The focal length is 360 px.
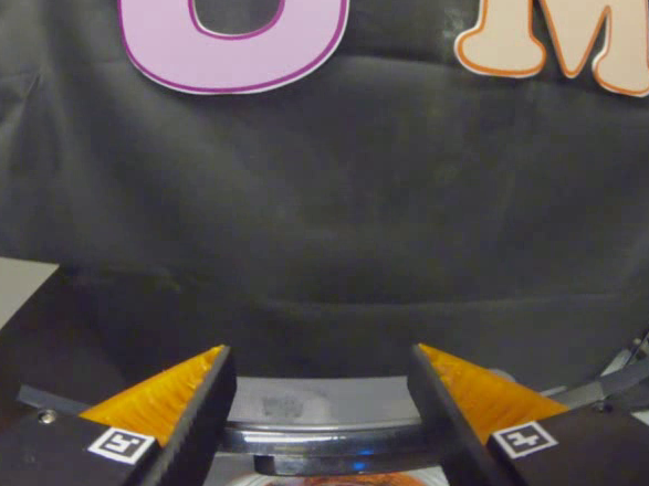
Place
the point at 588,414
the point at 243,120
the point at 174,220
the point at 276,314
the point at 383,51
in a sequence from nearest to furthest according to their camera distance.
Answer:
the point at 588,414 < the point at 383,51 < the point at 243,120 < the point at 174,220 < the point at 276,314

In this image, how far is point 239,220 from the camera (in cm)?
36.6

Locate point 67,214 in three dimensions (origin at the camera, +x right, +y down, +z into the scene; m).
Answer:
(-0.325, -0.032, 0.375)

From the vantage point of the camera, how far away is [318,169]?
1.064ft

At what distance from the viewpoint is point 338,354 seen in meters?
0.476

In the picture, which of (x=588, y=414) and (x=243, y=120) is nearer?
(x=588, y=414)

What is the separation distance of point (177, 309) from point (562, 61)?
0.541 metres

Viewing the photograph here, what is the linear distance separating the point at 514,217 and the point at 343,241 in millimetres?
183

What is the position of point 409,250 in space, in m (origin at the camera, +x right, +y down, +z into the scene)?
(0.089, 0.010, 0.372)

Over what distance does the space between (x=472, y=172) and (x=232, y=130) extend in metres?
0.228

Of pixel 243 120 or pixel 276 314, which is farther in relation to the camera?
pixel 276 314

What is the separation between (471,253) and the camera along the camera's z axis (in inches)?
14.64

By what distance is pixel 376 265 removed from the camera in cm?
38.7

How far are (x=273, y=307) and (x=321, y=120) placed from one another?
25.8 centimetres

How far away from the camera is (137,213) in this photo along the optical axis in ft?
1.218

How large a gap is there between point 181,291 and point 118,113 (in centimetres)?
25.4

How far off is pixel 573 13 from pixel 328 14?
21.6 cm

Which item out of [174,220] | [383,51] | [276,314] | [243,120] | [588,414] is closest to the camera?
[588,414]

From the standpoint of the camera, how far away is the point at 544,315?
1.439 ft

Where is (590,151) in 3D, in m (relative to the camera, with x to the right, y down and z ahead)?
(0.276, -0.101, 0.290)

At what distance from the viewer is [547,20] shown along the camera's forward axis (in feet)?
0.666

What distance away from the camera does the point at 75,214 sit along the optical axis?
0.375 m
